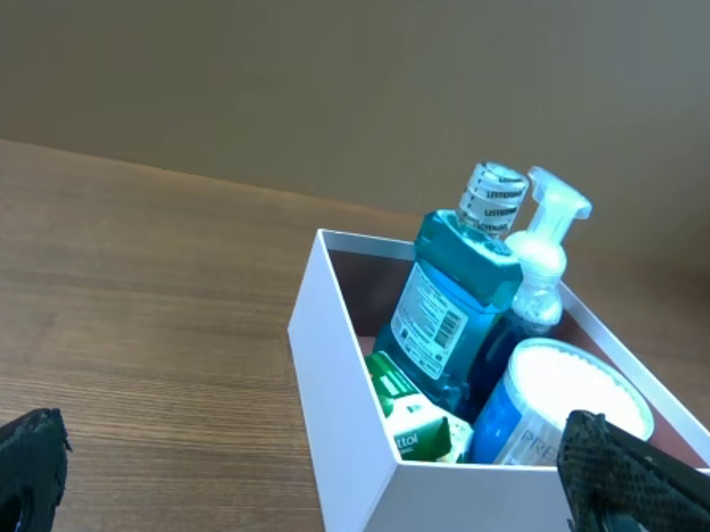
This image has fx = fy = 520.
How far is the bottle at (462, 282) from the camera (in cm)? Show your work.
Physical size: about 6.5 cm
Opposite edges: (413, 263), (510, 302)
Apparent size = sqrt((510 - 413)^2 + (302 - 263)^2) = 105 px
Depth = focal length * physical size / apparent size = 520 * 6.5 / 105 = 32.2 cm
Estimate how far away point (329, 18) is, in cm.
53.0
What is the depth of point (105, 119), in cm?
56.0
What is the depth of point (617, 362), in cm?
32.8
